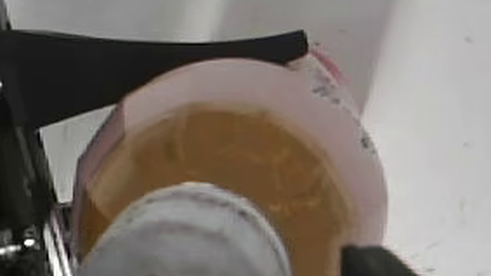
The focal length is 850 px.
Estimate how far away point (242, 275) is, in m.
0.103
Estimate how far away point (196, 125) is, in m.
0.146
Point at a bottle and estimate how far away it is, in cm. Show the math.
Position in the image: (221, 160)
Edge pixels: (75, 239), (380, 239)
Apparent size = 380 - 75 = 305 px
Actual size: about 5.4 cm
Distance = focal length * actual size / apparent size = 850 * 5.4 / 305 = 15.0 cm
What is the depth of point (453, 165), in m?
0.314
